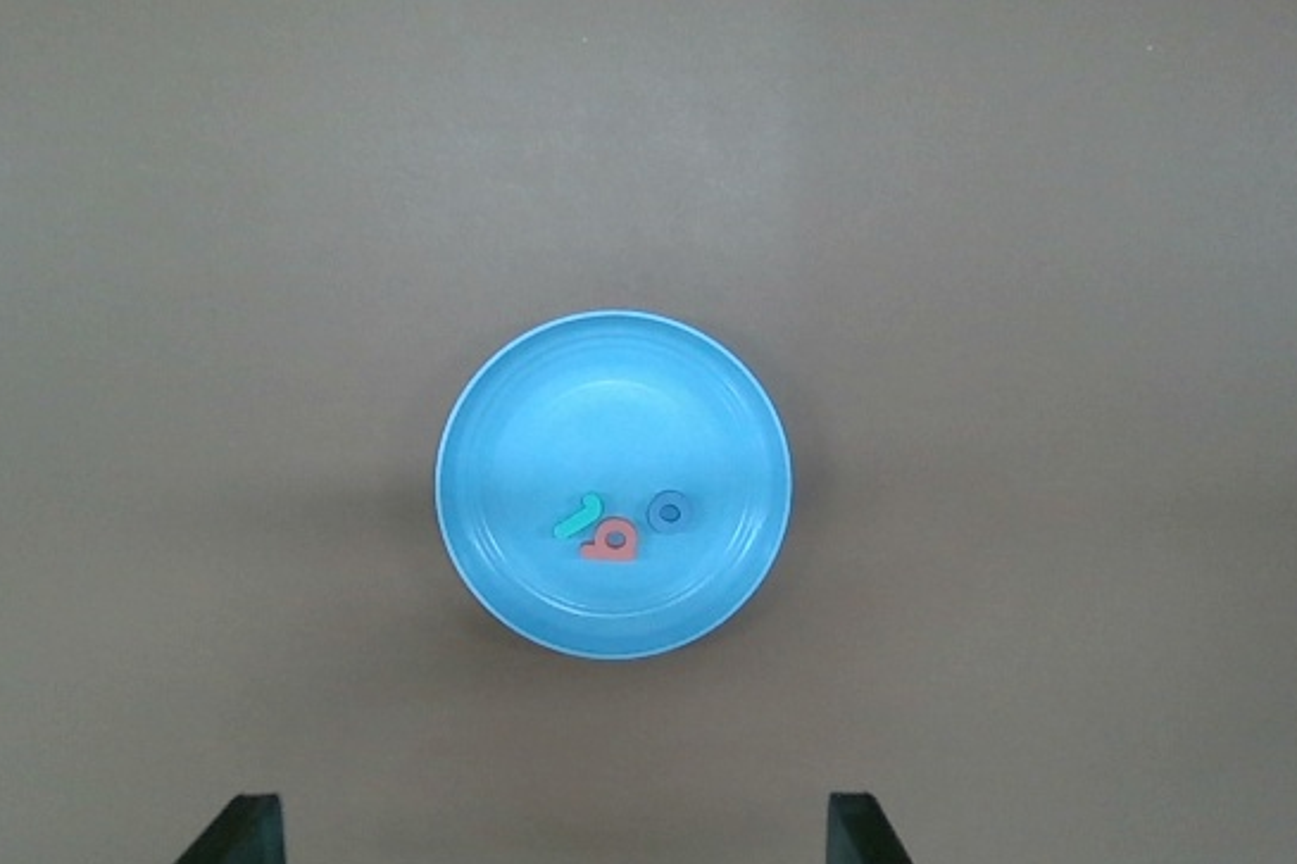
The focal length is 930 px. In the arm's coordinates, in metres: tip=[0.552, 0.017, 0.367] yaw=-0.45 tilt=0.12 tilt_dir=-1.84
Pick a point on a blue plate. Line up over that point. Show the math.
Blue plate: at (612, 467)
Going straight down, the gripper lands at: (583, 441)
Gap right in the image ~ 0.016 m
Gap up in the image ~ -0.015 m
Image right, in the arm's axes = (cos(yaw), sin(yaw)) = (cos(-0.45), sin(-0.45)) = (0.900, -0.435)
Image up, in the arm's axes = (-sin(yaw), cos(yaw)) = (0.435, 0.900)
Move = gap right * image right + gap up * image up = 0.016 * (0.900, -0.435) + (-0.015) * (0.435, 0.900) = (0.008, -0.020) m
Goal = tip + move = (0.552, 0.017) + (0.008, -0.020) = (0.560, -0.003) m
Distance to move = sqrt(0.008**2 + (-0.020)**2) = 0.022 m
Already lined up (within 0.02 m)? 0.022 >= 0.02, so no
